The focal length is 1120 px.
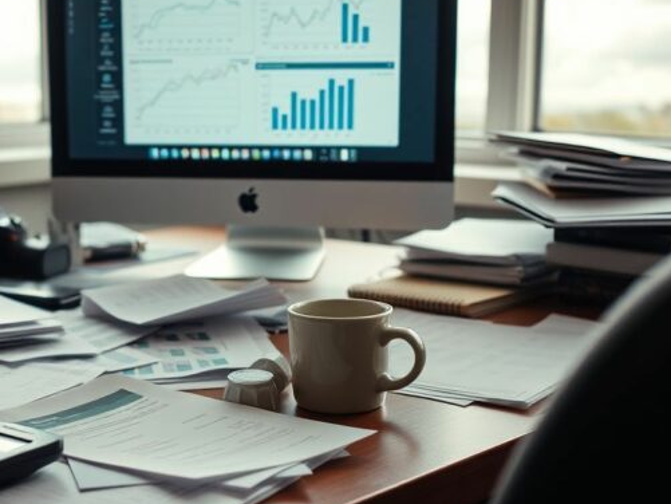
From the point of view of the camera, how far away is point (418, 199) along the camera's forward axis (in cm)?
154

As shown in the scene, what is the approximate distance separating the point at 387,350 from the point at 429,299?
1.00 ft

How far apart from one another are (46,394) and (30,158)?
1271 mm

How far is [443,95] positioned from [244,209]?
0.32 metres

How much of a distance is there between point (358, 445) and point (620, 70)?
4.76ft

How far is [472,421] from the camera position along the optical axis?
0.97 m

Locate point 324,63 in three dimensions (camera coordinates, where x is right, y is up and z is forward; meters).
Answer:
(-0.02, 0.26, 1.56)

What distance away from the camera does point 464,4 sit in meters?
2.29

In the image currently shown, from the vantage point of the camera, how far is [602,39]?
2.17 m

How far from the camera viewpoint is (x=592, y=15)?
2172 millimetres

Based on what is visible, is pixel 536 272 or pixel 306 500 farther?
pixel 536 272

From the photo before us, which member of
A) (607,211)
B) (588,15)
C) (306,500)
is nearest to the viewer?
(306,500)

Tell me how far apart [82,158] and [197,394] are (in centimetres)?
71

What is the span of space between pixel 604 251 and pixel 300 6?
0.53 meters

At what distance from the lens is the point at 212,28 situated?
158 cm

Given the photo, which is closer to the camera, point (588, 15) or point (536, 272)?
point (536, 272)

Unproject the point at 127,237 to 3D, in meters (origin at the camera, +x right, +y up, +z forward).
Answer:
(-0.33, 0.02, 1.76)

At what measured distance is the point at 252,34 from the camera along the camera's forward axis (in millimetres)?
1578

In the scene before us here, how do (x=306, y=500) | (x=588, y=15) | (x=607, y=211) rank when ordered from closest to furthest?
(x=306, y=500) → (x=607, y=211) → (x=588, y=15)

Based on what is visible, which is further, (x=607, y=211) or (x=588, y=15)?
(x=588, y=15)

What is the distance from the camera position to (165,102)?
5.22 feet

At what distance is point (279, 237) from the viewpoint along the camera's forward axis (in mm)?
1792

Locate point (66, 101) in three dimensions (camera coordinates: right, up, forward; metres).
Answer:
(-0.39, 0.22, 1.60)
